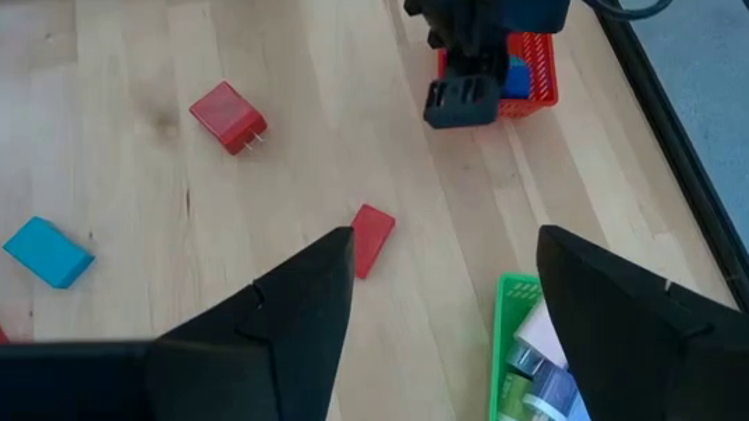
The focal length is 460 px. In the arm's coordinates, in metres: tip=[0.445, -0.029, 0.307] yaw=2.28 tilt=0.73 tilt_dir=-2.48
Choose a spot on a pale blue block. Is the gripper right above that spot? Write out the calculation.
Pale blue block: pixel (53, 257)
Going straight down, the gripper lands at: (405, 316)
Error right in the image ≈ -0.306 m
Error up in the image ≈ 0.045 m
Image right, in the arm's axes = (cos(yaw), sin(yaw)) = (cos(2.28), sin(2.28)) = (-0.651, 0.759)
Image up, in the arm's axes = (-sin(yaw), cos(yaw)) = (-0.759, -0.651)
Move = error right × image right + error up × image up = -0.306 × (-0.651, 0.759) + 0.045 × (-0.759, -0.651) = (0.165, -0.262) m
New position = tip + move = (0.445, -0.029) + (0.165, -0.262) = (0.610, -0.291) m
Length of the move = √(0.165² + (-0.262)²) = 0.310 m
Lined up (within 0.02 m)? 0.310 ≥ 0.02, so no
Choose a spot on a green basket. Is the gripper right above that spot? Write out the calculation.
Green basket: pixel (518, 294)
Going straight down, the gripper lands at: (405, 316)
Error right in the image ≈ 0.096 m
Error up in the image ≈ 0.017 m
Image right, in the arm's axes = (cos(yaw), sin(yaw)) = (cos(2.28), sin(2.28)) = (-0.651, 0.759)
Image up, in the arm's axes = (-sin(yaw), cos(yaw)) = (-0.759, -0.651)
Move = error right × image right + error up × image up = 0.096 × (-0.651, 0.759) + 0.017 × (-0.759, -0.651) = (-0.075, 0.062) m
New position = tip + move = (0.445, -0.029) + (-0.075, 0.062) = (0.370, 0.033) m
Length of the move = √((-0.075)² + 0.062²) = 0.097 m
Lined up (within 0.02 m)? 0.097 ≥ 0.02, so no
